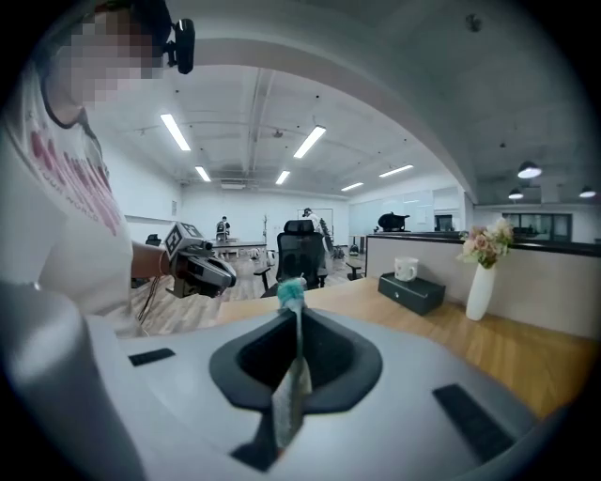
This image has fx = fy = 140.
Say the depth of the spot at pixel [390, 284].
about 19.9 inches
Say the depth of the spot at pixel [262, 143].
about 132.6 inches
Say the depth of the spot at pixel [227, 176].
about 184.4 inches
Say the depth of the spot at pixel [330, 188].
about 227.1 inches
